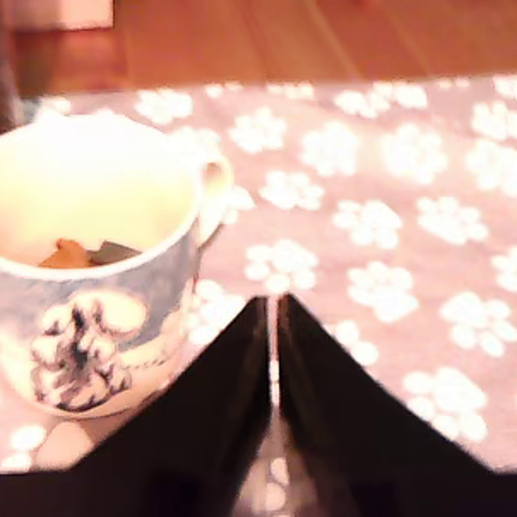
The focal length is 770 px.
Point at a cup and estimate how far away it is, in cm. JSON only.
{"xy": [88, 338], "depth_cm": 24.6}
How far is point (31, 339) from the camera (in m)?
0.25
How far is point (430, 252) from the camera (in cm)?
35.2
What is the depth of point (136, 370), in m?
0.27
